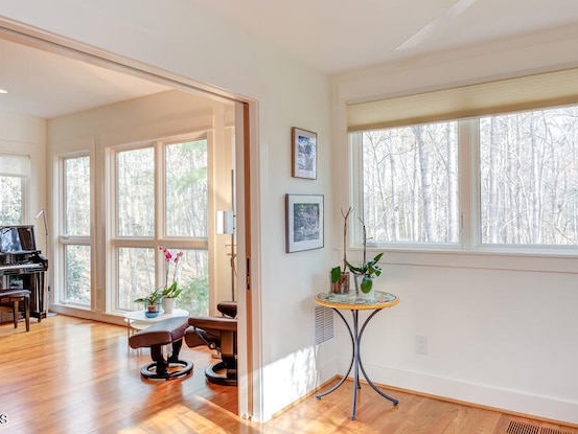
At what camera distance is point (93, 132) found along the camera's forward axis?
560 centimetres

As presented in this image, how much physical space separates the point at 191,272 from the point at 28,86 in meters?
2.59

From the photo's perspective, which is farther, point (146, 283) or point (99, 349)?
point (146, 283)

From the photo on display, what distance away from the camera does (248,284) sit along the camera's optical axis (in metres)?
2.82

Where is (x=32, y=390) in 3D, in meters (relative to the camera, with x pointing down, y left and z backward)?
(1.33, 1.95, -3.37)

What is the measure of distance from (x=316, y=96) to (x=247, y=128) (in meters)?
0.83

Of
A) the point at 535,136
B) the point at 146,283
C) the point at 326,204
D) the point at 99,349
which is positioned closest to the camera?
the point at 535,136

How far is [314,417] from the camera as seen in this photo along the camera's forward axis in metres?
2.81

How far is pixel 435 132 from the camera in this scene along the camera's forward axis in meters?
3.19

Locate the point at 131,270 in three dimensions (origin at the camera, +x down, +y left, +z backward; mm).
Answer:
(654, 1930, -5352)

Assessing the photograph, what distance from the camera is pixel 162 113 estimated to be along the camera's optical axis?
4.84 m

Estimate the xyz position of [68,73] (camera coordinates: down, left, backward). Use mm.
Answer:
(-1356, 2084, -4154)

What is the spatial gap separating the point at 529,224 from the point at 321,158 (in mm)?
1571

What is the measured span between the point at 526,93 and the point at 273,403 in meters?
2.63

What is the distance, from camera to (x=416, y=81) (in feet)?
10.3

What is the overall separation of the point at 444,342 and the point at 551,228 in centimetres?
107

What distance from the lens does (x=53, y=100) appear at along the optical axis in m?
5.22

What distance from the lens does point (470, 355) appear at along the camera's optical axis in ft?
9.73

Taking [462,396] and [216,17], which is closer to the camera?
[216,17]

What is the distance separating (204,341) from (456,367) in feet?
6.33

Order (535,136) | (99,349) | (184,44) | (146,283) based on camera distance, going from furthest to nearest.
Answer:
(146,283)
(99,349)
(535,136)
(184,44)

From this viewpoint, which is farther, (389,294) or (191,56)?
(389,294)

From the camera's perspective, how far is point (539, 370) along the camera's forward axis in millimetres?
2727
